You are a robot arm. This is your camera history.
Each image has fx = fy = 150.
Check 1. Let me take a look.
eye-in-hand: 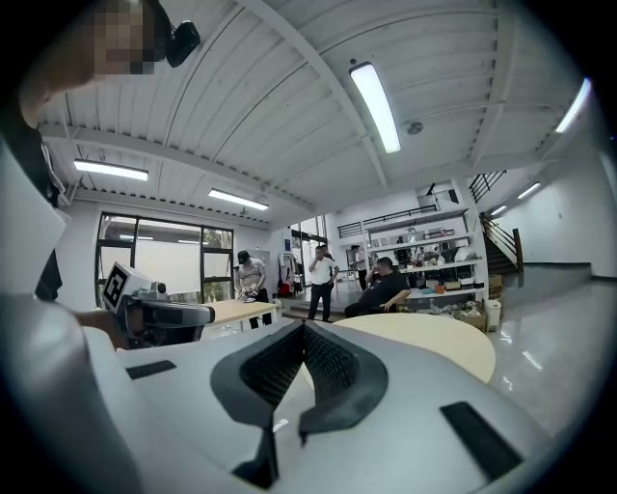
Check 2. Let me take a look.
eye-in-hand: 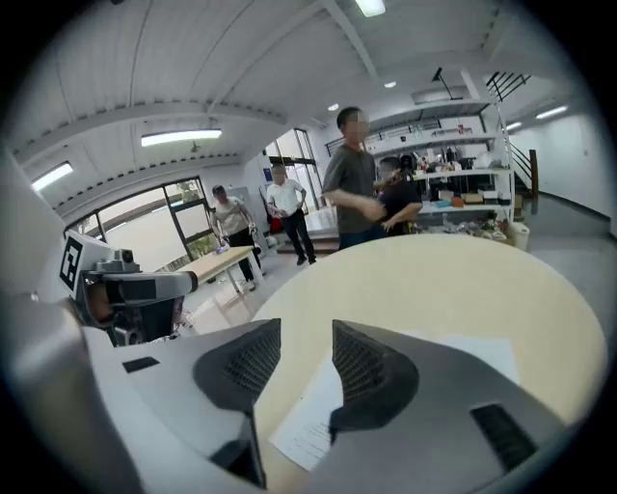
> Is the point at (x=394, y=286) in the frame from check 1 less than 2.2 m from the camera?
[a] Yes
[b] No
[a] Yes
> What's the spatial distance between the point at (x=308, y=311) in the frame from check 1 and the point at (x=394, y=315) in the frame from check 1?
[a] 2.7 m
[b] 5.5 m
[a] 2.7 m
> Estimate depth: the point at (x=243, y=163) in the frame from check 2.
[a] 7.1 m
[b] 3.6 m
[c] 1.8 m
[b] 3.6 m
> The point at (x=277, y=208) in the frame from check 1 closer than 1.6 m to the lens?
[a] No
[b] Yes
[a] No
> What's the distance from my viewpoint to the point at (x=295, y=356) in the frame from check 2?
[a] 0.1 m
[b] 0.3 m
[b] 0.3 m
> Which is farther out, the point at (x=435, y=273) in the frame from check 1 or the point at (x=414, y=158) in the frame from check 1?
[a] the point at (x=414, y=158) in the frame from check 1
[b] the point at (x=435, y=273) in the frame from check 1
[b] the point at (x=435, y=273) in the frame from check 1
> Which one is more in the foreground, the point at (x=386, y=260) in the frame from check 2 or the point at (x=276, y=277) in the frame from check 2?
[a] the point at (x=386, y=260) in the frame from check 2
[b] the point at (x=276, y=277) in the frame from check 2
[a] the point at (x=386, y=260) in the frame from check 2
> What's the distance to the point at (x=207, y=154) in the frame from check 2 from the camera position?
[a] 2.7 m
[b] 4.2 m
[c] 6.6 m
[a] 2.7 m
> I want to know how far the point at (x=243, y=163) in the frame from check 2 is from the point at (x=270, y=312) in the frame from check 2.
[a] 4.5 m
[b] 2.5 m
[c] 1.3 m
[a] 4.5 m
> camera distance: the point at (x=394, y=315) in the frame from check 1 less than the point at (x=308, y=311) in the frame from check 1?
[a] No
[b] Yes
[b] Yes
